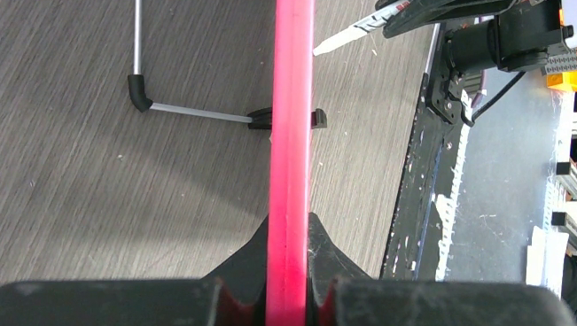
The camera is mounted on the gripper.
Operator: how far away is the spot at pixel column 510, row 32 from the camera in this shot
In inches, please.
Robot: It's 17.7 inches away.
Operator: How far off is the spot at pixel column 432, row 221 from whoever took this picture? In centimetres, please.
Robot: It's about 50.0 centimetres away.
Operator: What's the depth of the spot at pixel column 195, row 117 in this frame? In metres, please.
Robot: The depth is 0.302 metres.
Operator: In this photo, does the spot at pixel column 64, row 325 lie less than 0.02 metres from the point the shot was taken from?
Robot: no
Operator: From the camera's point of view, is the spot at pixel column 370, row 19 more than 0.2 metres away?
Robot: yes
